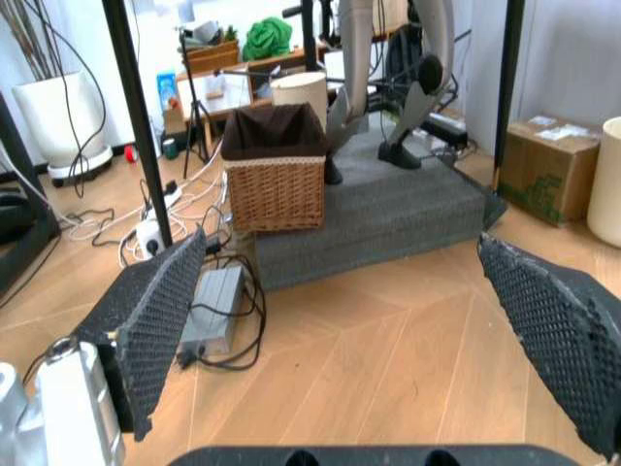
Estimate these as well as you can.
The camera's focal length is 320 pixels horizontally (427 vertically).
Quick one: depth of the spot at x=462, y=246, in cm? About 105.7 cm
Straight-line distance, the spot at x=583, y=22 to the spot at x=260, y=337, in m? About 1.313 m
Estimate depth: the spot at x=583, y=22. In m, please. About 1.047 m
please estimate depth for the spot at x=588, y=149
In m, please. About 0.964 m
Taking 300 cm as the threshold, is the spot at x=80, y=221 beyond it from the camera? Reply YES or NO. NO
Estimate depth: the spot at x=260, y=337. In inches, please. About 34.7 in
